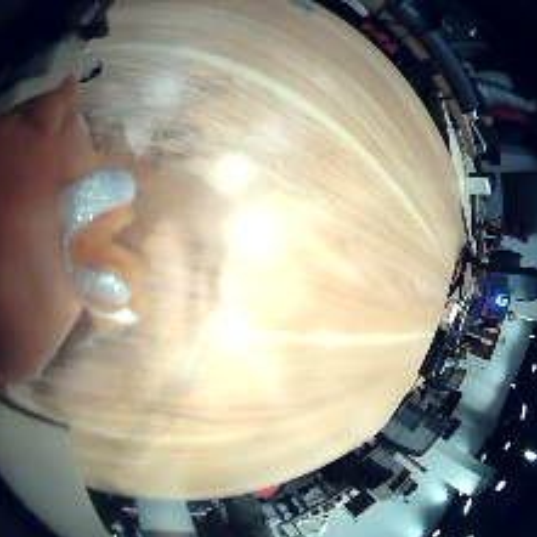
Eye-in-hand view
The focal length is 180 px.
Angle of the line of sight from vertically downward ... 27°
